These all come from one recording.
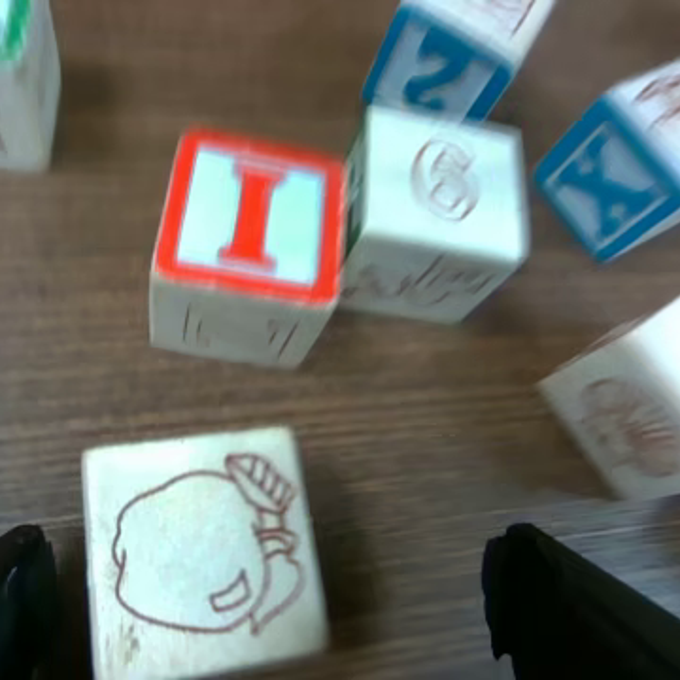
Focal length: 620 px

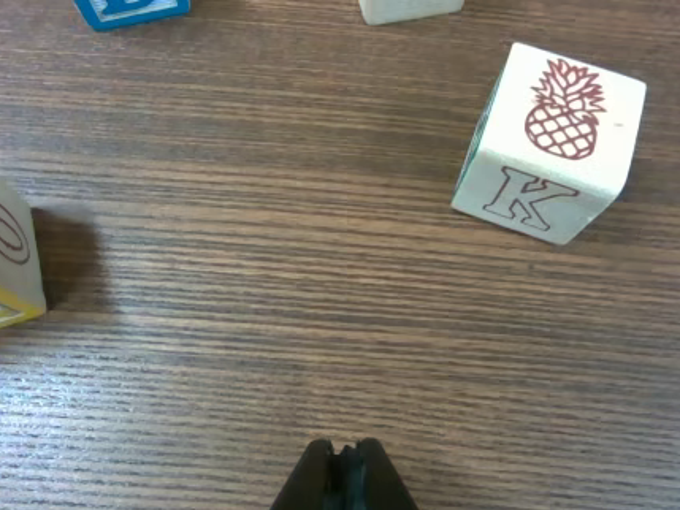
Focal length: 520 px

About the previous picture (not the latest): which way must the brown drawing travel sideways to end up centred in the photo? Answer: Right.
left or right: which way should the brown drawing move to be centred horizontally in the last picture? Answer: Left.
